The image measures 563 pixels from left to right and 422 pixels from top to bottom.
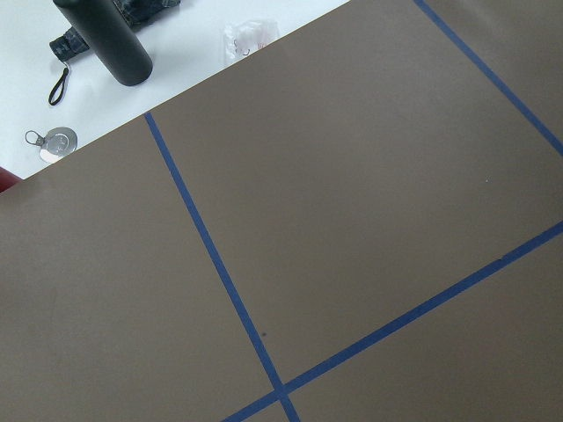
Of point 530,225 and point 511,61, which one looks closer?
point 530,225

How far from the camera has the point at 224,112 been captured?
0.549 m

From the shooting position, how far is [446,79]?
1.689 feet

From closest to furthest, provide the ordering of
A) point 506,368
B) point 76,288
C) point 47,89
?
point 506,368 → point 76,288 → point 47,89

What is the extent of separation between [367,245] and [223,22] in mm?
514

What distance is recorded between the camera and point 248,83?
1.832 feet

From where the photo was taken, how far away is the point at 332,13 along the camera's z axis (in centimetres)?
57.6

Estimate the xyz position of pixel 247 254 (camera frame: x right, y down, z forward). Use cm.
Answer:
(-4.0, 4.9, 47.9)

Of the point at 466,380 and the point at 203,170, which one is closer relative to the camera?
the point at 466,380

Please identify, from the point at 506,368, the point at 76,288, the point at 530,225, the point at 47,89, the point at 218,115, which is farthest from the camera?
the point at 47,89

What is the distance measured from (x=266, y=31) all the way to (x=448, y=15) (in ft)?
0.997

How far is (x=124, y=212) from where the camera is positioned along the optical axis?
0.523 meters

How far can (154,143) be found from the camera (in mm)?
550

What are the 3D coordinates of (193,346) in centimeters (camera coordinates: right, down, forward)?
(-9.7, 14.9, 45.3)

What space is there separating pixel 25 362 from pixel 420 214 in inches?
19.30

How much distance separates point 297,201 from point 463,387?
260 mm

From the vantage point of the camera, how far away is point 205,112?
21.82 inches

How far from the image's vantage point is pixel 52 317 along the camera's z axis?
0.490 m

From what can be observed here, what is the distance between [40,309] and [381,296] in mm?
406

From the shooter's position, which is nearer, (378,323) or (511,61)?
(378,323)

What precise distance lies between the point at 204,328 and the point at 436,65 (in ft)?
1.421

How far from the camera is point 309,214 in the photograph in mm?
483

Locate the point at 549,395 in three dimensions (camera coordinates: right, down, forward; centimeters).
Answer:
(25.5, 17.4, 38.6)
